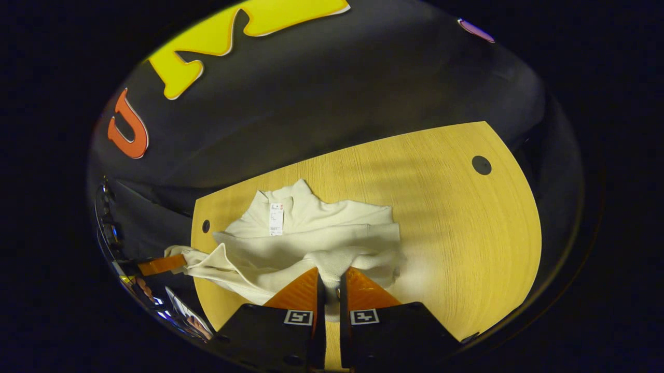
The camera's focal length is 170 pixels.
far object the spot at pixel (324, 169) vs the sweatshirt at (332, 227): the spot at pixel (324, 169)
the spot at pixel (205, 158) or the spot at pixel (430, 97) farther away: the spot at pixel (205, 158)
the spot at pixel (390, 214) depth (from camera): 0.317 m
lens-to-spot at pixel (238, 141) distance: 0.337 m
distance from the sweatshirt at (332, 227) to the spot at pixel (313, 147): 0.232 m
